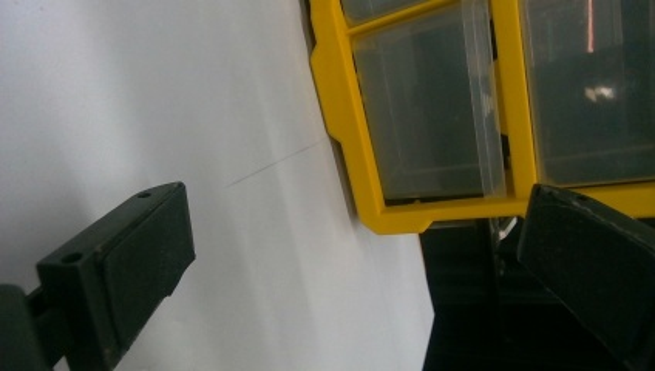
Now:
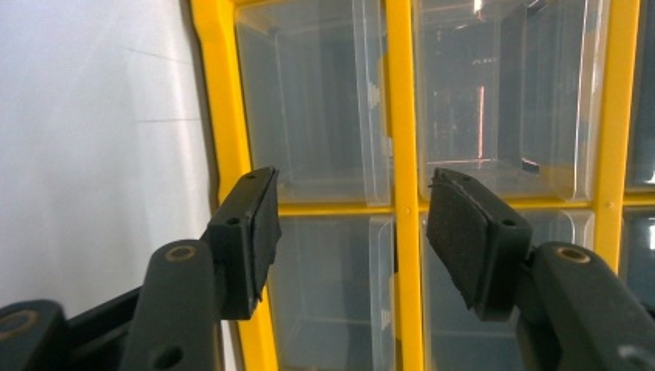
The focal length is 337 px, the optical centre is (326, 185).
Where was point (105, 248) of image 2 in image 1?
[228, 15]
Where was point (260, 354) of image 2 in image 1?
[364, 171]
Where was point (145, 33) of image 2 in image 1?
out of view
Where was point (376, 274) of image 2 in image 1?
[474, 61]
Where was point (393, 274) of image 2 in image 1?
[493, 58]
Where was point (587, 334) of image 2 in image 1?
on the gripper
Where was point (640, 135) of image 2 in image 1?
out of view
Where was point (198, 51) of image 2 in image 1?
out of view
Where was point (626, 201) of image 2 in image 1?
out of view
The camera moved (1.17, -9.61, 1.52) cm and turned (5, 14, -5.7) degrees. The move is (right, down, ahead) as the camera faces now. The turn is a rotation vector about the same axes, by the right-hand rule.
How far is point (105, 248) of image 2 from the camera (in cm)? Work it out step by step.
Match in image 1: (228, 15)
Lens distortion: small
Without the rotation = (228, 15) rotated by (-5, -14, 5.7) degrees = (154, 22)
Parallax in y = 22 − 248 = -226 px
Pixels from centre = 22 − 185 = -163 px
Depth = (focal length × move down − pixels from centre × move ahead) / parallax = (337 × (-9.61) − (-163) × 1.52) / (-226) = (-3238.57 − (-247.76)) / (-226) = -2990.81 / (-226) = 13.2 cm
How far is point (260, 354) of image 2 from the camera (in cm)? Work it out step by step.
Match in image 1: (364, 171)
Lens distortion: small
Without the rotation = (364, 171) rotated by (-5, -14, 5.7) degrees = (281, 200)
Parallax in y = 200 − 354 = -154 px
Pixels from centre = 200 − 185 = 15 px
Depth = (focal length × move down − pixels from centre × move ahead) / parallax = (337 × (-9.61) − 15 × 1.52) / (-154) = (-3238.57 − 22.8) / (-154) = -3261.37 / (-154) = 21.2 cm
